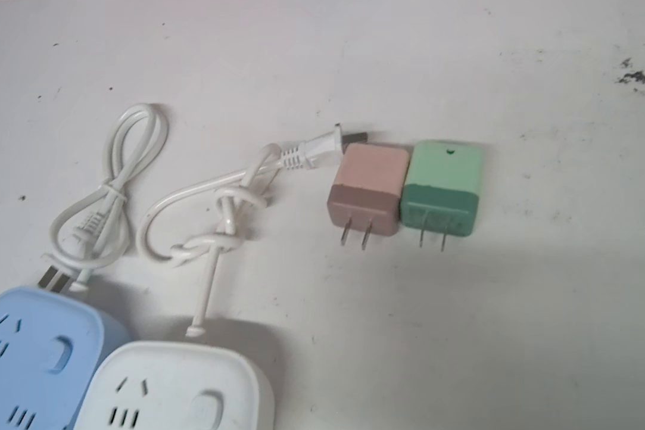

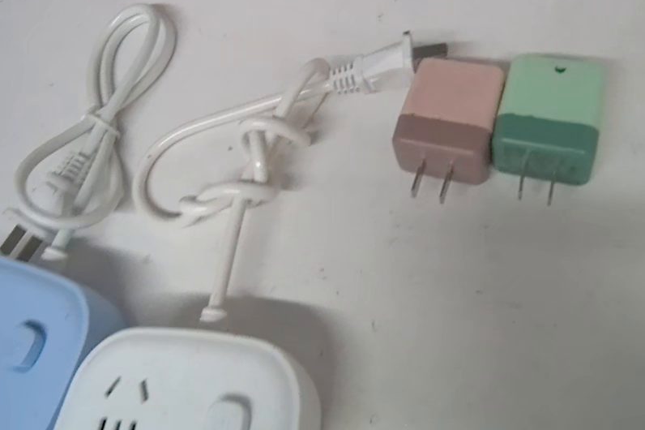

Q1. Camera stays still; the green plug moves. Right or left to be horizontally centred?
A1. left

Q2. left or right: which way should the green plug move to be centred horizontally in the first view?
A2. left

